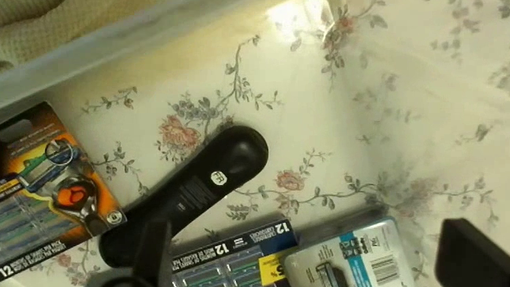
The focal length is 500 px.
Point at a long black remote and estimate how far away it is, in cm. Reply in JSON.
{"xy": [230, 160], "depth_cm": 43.5}
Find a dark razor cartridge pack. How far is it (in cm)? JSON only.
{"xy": [6, 199], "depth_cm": 45.2}
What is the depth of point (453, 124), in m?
0.452
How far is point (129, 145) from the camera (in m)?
0.462
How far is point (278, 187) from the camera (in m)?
0.477
